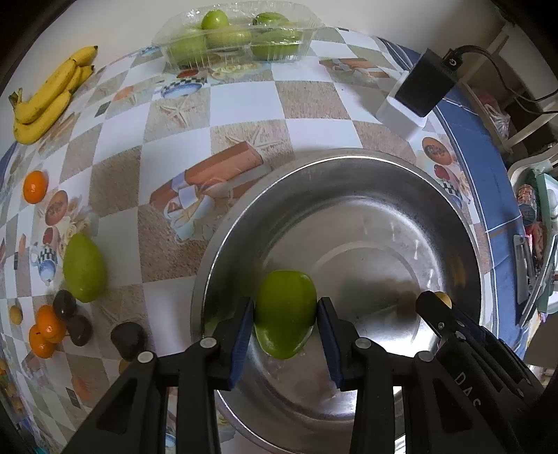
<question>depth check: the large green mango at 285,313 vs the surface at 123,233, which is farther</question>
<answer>The surface at 123,233 lies farther out.</answer>
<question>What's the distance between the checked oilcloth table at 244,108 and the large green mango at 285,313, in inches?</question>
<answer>About 7 inches apart.</answer>
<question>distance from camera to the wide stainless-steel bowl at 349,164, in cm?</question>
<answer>Close to 13 centimeters.</answer>
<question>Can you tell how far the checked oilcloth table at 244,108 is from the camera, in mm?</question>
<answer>Looks like 165 millimeters.</answer>
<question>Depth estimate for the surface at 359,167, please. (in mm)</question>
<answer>137 millimeters or so.</answer>
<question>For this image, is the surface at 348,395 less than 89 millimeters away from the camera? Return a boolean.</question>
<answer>false</answer>
